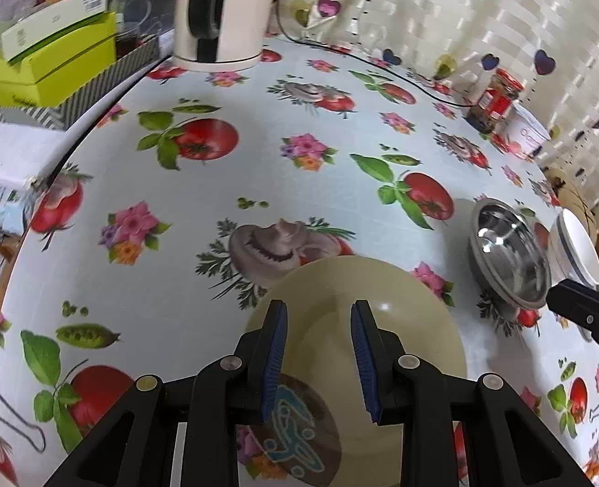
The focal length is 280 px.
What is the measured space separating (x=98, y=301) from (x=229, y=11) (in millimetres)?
351

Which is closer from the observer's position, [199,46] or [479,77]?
[199,46]

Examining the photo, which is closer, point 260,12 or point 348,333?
point 348,333

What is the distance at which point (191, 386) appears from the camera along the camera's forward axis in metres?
0.073

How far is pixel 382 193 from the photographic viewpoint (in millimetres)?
269

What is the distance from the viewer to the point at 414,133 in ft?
1.148

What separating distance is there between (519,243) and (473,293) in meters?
0.103

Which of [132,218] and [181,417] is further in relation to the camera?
[132,218]

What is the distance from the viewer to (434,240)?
0.826ft

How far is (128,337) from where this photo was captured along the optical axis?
0.155 metres

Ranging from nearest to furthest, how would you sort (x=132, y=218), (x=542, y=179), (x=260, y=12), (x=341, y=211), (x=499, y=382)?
(x=499, y=382) → (x=132, y=218) → (x=341, y=211) → (x=260, y=12) → (x=542, y=179)

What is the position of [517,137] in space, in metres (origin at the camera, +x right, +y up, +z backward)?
(0.439, 0.216, -0.417)

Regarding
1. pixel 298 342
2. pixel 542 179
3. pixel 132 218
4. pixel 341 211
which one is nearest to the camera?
pixel 298 342

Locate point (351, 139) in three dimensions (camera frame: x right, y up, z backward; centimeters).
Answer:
(5.9, 11.9, -30.4)

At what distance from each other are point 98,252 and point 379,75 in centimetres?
52.4

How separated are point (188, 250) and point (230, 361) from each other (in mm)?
134

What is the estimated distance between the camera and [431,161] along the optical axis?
1.065ft

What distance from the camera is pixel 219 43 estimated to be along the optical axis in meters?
0.296

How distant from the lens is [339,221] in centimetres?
23.8

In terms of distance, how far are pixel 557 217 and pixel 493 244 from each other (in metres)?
0.111

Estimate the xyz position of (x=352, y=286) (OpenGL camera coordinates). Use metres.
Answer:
(0.034, -0.027, -0.177)

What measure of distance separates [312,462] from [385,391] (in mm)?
89

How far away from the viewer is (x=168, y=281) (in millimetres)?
181
